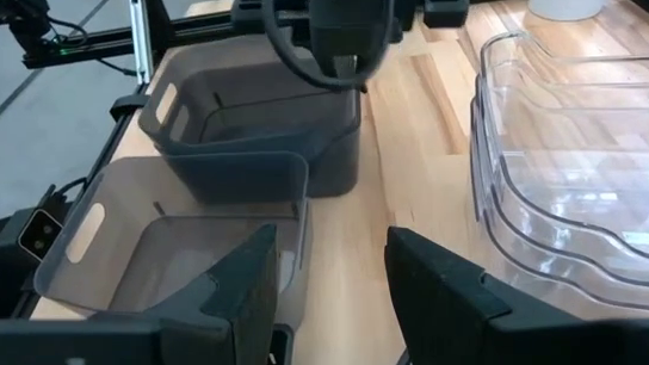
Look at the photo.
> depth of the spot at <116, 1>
121.8 in
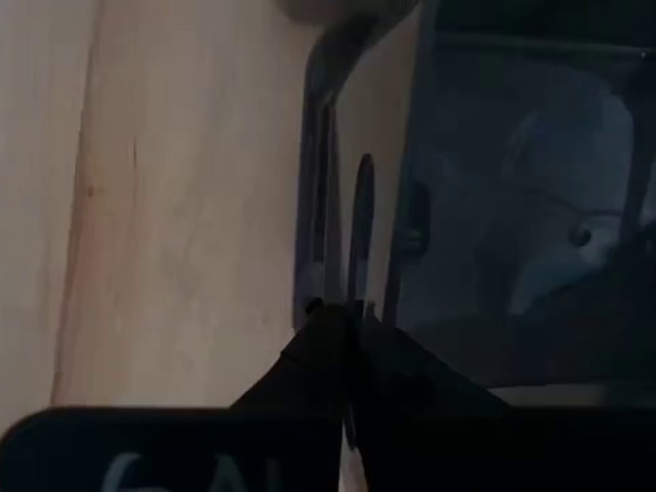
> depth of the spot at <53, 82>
9.2 in
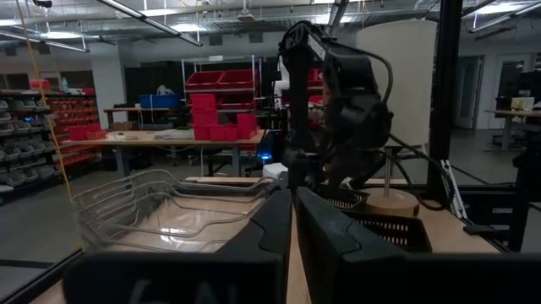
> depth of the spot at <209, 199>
29.7 in
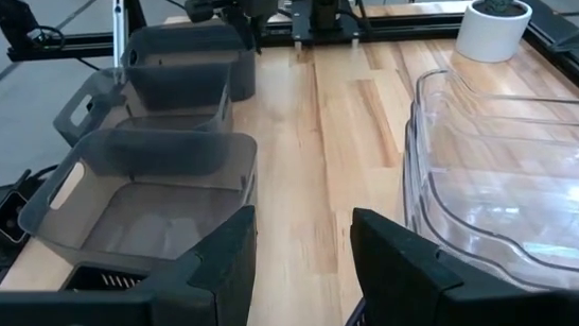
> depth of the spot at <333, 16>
25.5 in
